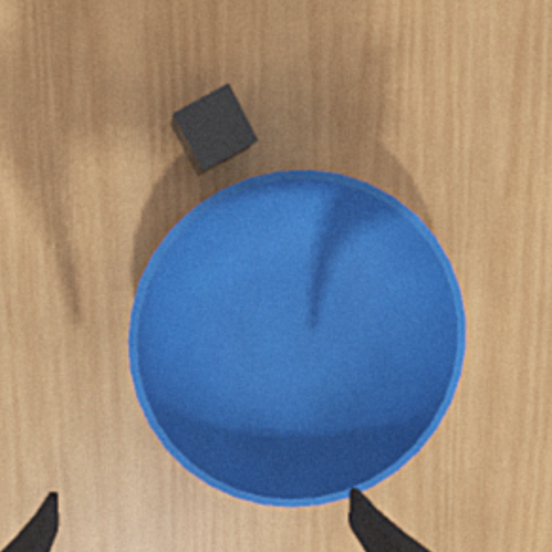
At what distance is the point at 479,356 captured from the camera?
0.814ft

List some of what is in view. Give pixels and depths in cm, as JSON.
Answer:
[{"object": "cube", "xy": [212, 129], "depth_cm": 19.6}, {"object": "bowl", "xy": [297, 339], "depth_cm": 22.7}]

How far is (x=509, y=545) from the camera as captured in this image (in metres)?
0.258

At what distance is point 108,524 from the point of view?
220 mm

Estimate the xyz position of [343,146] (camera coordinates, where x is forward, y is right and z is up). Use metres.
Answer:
(0.229, 0.024, 0.049)

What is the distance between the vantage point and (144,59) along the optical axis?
210mm

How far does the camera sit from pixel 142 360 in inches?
7.60

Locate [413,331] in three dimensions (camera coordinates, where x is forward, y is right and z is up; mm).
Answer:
(225, 50, -21)

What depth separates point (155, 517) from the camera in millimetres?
224

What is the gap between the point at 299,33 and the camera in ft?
0.729

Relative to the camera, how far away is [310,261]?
226mm
